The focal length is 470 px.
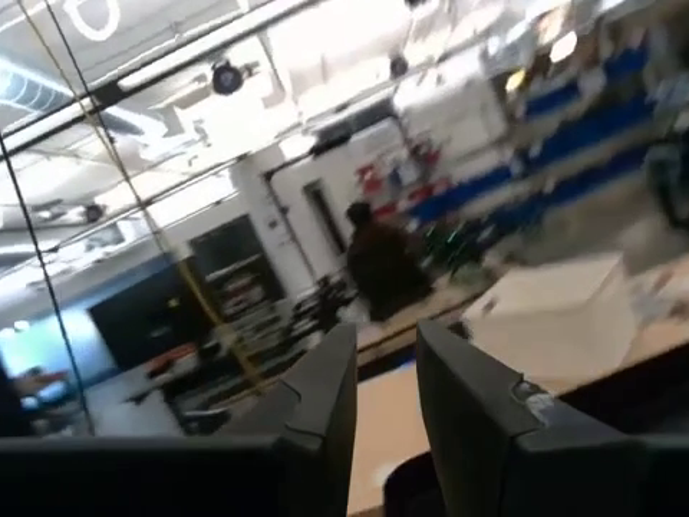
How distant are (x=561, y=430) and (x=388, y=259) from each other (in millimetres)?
2449

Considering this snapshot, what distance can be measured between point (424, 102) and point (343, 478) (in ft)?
16.919

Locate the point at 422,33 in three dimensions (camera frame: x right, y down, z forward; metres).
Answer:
(0.816, -2.337, 4.817)

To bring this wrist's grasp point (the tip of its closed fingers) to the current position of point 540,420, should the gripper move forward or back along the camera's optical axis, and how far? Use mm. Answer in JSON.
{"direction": "back", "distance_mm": 48}

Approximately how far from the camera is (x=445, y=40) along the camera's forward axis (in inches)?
189.18

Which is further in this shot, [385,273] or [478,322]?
[385,273]

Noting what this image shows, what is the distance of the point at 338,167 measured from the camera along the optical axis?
16.217ft

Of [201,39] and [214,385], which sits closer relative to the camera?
[201,39]

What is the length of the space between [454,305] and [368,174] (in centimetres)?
299.3

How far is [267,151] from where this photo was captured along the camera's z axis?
482.4 centimetres

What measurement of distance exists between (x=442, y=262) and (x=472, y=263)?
0.194 meters

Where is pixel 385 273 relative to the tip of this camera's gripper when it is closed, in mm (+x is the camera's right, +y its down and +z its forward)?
(210, 61, 2393)

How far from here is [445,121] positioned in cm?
488.5

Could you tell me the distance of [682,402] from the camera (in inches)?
14.96

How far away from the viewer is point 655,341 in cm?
115.4

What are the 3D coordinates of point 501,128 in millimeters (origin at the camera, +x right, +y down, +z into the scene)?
(1651, -1363, 4848)

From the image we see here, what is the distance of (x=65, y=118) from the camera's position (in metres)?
2.119

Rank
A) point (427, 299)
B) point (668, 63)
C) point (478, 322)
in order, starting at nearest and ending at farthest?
point (478, 322) → point (427, 299) → point (668, 63)

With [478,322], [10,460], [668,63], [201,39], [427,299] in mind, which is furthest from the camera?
[668,63]

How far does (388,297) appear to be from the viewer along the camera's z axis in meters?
2.508

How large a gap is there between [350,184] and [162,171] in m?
1.961

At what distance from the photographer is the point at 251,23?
6.939 feet

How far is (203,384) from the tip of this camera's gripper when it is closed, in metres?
2.651

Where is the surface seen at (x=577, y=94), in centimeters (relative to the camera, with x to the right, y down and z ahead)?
(239.1, -168.4, 470.5)

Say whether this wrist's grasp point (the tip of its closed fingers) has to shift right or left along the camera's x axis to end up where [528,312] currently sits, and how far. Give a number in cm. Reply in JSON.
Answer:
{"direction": "right", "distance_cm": 45.0}

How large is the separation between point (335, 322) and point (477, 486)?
2599 mm

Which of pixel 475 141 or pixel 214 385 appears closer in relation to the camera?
pixel 214 385
